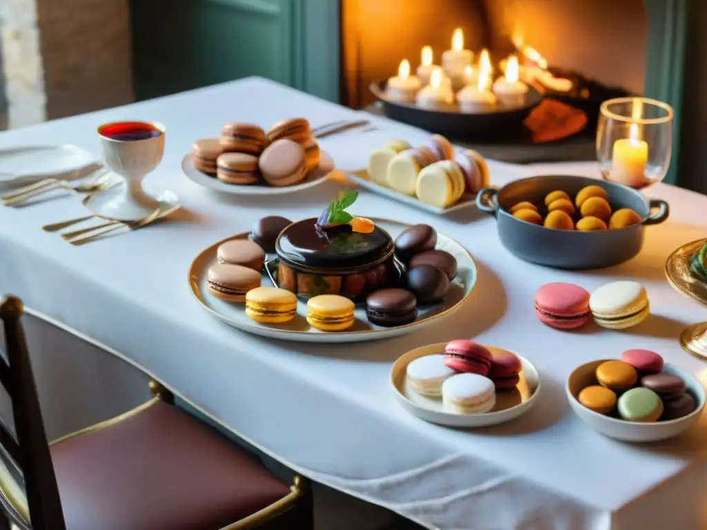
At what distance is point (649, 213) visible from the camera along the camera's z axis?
1.37 m

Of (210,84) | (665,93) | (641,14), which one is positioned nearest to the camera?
(665,93)

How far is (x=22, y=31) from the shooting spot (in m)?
3.17

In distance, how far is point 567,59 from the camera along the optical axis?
296 centimetres

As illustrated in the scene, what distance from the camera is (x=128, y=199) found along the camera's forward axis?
154 centimetres

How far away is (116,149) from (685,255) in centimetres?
82

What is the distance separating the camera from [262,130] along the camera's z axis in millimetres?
1645

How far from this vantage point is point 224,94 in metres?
2.08

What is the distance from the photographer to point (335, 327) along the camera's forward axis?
1.16 meters

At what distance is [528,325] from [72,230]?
2.30 feet

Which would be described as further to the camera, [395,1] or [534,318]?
[395,1]

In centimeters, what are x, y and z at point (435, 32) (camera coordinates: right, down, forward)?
(26, -75, 317)

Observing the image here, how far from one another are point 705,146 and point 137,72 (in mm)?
2042

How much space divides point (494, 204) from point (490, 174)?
0.97 feet

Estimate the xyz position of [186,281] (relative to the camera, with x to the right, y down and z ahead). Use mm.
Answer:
(-223, 22, 1327)

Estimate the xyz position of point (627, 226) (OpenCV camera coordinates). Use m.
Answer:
(0.37, -0.05, 1.33)

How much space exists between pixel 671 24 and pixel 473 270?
1.25 metres

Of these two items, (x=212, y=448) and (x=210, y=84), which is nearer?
(x=212, y=448)

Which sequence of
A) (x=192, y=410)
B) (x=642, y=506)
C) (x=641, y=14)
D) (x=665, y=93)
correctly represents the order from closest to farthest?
(x=642, y=506) < (x=192, y=410) < (x=665, y=93) < (x=641, y=14)

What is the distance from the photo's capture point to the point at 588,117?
2.76 metres

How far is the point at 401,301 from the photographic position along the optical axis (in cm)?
117

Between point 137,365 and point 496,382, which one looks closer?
point 496,382

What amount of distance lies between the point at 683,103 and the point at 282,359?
1.54 m
